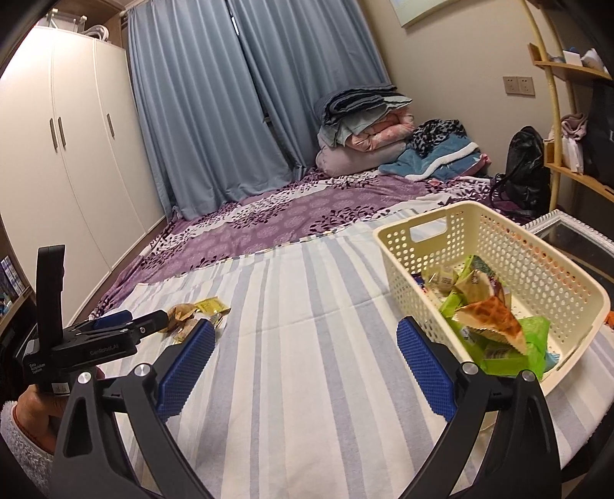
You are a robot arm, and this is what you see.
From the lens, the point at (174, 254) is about 105.3 centimeters away.
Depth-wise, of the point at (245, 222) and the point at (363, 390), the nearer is the point at (363, 390).
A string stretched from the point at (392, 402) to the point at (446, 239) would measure 25.6 centimeters.
